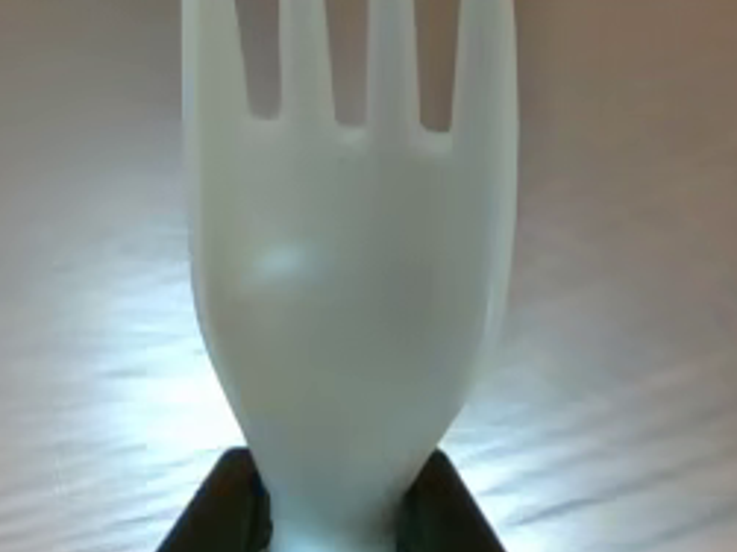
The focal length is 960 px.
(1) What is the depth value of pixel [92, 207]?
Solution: 18 centimeters
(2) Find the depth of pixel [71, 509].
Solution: 21 centimeters
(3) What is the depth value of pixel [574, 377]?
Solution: 19 centimeters
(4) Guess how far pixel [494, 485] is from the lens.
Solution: 20 centimeters
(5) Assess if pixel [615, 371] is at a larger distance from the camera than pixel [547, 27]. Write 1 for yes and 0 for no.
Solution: 1
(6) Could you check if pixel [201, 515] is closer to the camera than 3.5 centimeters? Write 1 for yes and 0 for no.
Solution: 0
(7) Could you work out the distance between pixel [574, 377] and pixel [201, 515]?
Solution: 12 centimeters
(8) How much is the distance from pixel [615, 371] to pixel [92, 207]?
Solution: 11 centimeters
